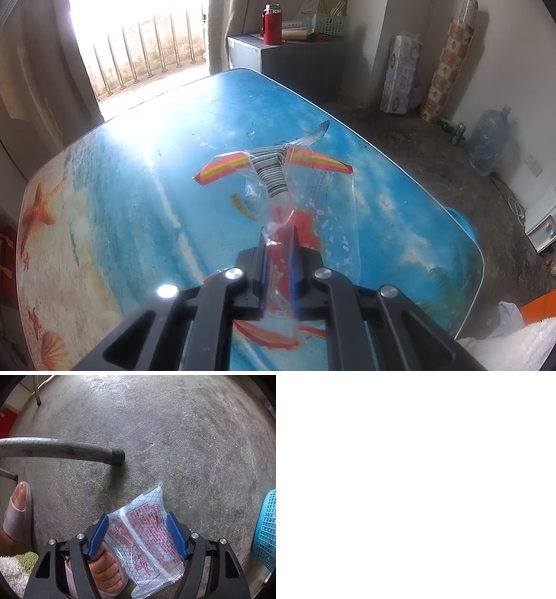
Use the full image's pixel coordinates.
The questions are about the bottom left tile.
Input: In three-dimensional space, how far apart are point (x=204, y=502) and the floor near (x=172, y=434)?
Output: approx 4.0 inches
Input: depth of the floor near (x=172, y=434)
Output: It's roughly 5.2 inches from the lens.
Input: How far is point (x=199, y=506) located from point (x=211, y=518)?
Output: I'd say 1.1 inches.
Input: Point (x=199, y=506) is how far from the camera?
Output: Approximately 4.8 inches.
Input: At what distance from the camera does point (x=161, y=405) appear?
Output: It's roughly 5.3 inches from the lens.
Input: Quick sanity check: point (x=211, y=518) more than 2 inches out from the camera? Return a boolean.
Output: true
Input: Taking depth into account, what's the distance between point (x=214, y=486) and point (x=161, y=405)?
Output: It's about 6.0 inches.
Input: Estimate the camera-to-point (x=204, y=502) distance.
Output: Estimated at 4.8 inches.
